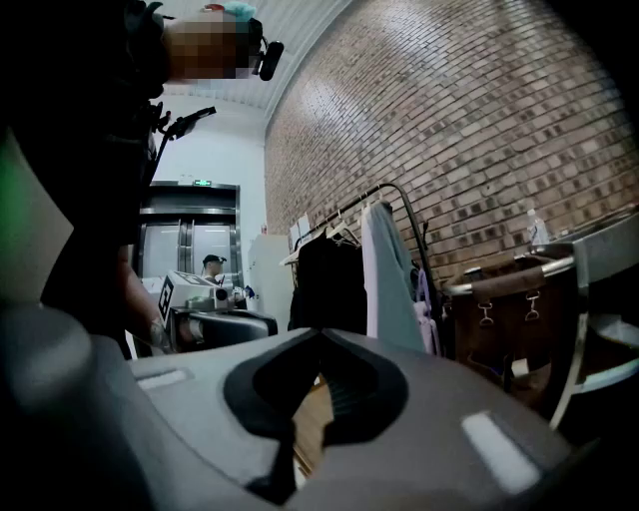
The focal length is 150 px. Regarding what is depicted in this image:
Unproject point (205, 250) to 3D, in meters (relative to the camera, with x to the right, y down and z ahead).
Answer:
(-2.112, -0.100, 2.340)

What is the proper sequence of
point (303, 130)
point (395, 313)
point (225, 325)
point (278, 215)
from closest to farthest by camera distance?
point (225, 325) → point (395, 313) → point (303, 130) → point (278, 215)

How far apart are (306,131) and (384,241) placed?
6.530 ft

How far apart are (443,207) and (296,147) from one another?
6.617 ft

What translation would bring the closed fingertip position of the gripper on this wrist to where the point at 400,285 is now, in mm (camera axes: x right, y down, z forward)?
(221, 30, 272)

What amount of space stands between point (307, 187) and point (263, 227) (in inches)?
32.54

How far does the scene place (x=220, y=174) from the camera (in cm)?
252.7

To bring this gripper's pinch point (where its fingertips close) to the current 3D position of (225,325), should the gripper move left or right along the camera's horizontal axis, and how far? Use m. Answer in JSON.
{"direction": "left", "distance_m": 0.094}

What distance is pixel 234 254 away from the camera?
8.516 ft

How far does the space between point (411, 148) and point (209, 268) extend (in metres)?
2.263

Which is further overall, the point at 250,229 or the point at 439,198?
the point at 250,229

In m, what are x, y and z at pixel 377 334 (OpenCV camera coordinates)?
(0.172, 0.244, 0.418)

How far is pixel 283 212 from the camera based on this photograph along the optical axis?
2.196 m

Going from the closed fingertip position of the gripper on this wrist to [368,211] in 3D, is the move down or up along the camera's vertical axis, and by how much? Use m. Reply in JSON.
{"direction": "up", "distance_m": 0.205}

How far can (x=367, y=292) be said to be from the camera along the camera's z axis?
1.543 ft

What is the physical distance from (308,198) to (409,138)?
1.145 metres

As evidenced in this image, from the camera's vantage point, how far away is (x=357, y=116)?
961 millimetres

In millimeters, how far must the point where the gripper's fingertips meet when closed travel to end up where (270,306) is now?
1878

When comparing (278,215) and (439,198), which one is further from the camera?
(278,215)

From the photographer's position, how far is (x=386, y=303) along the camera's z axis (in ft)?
1.318

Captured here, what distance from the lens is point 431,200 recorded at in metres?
0.648

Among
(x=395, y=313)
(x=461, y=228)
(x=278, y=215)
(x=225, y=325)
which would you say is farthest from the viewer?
(x=278, y=215)

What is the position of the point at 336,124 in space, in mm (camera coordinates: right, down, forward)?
(144, -1251, 1167)

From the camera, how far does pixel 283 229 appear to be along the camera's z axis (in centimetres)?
220.6

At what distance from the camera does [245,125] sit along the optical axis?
3.003m

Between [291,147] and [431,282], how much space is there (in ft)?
7.991

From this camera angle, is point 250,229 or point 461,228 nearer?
point 461,228
